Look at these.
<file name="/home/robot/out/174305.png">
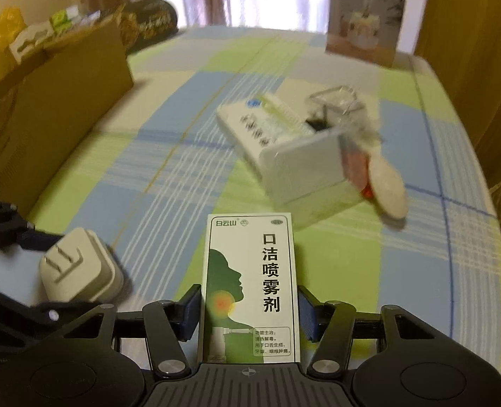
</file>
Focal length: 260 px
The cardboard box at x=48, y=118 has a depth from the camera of 23.9 cm.
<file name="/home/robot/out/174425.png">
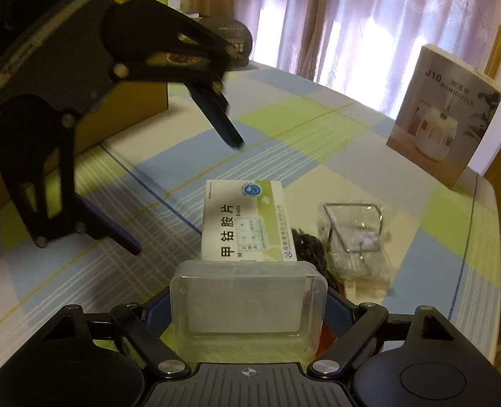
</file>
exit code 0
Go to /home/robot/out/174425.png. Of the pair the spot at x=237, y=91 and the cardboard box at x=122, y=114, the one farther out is the spot at x=237, y=91.
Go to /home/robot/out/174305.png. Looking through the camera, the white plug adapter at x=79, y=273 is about 14.7 cm away.
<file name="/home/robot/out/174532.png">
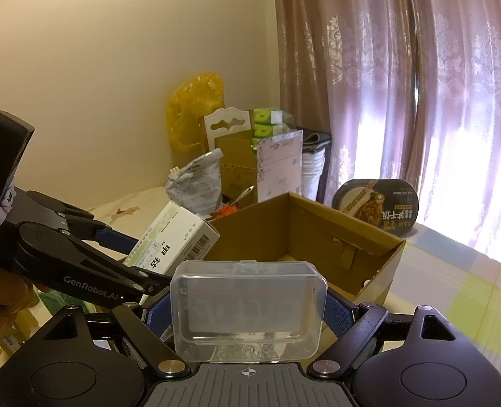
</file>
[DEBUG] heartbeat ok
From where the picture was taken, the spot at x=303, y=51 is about 158.4 cm away.
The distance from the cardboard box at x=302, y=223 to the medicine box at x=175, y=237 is 27.1 cm.
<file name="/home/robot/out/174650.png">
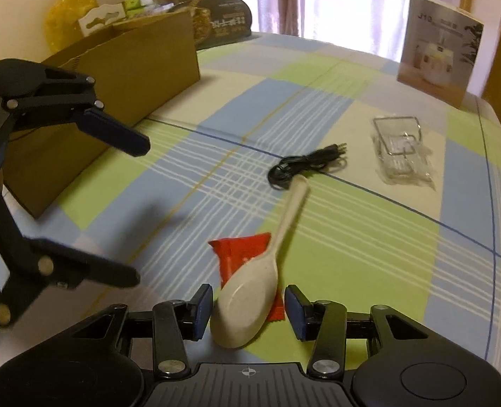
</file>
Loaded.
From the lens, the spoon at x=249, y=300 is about 13.1 cm away.
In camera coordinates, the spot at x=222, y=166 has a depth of 26.1 cm.
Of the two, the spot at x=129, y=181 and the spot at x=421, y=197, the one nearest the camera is the spot at x=421, y=197.
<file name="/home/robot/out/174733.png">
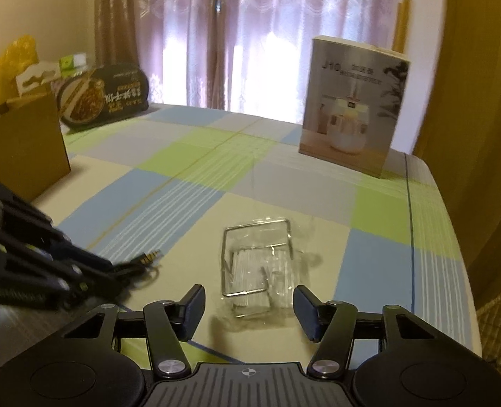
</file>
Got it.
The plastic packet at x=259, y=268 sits 21.6 cm from the camera.
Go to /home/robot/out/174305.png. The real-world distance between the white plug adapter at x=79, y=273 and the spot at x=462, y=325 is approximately 30.0 cm.
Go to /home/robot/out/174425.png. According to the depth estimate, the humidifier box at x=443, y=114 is 28.9 cm from the camera.
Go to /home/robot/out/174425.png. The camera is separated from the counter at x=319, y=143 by 35.5 cm.
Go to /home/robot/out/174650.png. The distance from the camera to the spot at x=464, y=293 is 15.4 cm.
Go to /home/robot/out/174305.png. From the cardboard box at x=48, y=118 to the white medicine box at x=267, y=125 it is 26.5 cm.
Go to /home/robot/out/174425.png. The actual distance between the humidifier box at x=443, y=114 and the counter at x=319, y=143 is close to 19.8 cm.
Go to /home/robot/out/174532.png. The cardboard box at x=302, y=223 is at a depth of 42.1 cm.
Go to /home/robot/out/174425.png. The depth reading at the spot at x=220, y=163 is 30.0 cm.
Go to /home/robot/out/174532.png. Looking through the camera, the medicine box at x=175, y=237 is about 18.9 cm away.
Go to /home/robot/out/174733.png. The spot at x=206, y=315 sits 17.7 cm from the camera.
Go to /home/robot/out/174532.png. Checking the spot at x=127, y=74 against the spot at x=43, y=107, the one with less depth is the spot at x=43, y=107.
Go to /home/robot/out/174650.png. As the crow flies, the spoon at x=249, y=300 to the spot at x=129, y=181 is 19.7 cm.
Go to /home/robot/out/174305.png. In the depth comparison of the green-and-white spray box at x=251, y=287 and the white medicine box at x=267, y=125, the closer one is the green-and-white spray box.
